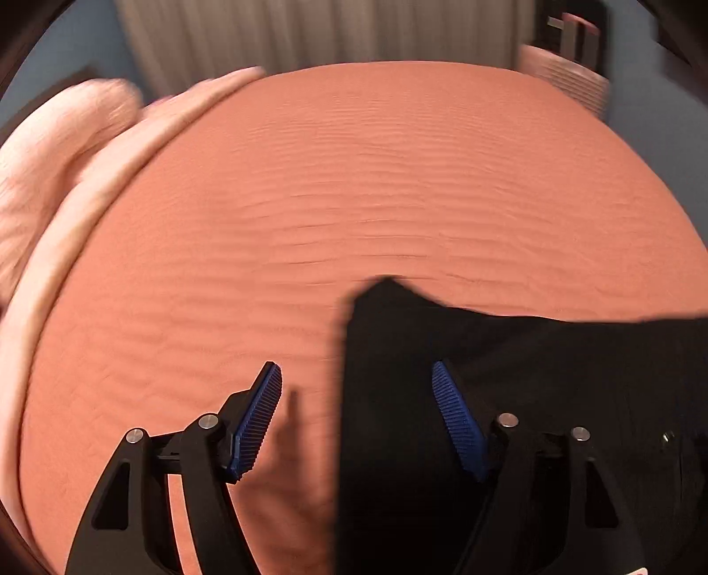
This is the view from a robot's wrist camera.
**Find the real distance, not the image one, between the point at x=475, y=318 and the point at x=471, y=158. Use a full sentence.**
The real-world distance between the point at x=475, y=318 and the point at x=471, y=158 is approximately 211 millimetres.

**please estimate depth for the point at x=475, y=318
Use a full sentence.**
Measured from the camera, the point at x=475, y=318 is 152 millimetres away.

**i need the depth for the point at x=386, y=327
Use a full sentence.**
The range from the camera to the point at x=386, y=327 is 158 millimetres.

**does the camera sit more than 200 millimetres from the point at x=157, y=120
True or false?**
True

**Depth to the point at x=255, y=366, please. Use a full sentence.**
The point at x=255, y=366 appears at a camera distance of 154 millimetres.

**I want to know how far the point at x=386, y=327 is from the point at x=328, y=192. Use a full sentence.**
Measured in 3D, the distance from the point at x=386, y=327 to the point at x=328, y=192 is 148 millimetres.

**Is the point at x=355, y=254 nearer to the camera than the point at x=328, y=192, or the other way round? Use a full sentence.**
Measured from the camera, the closer of the point at x=328, y=192 and the point at x=355, y=254 is the point at x=355, y=254.

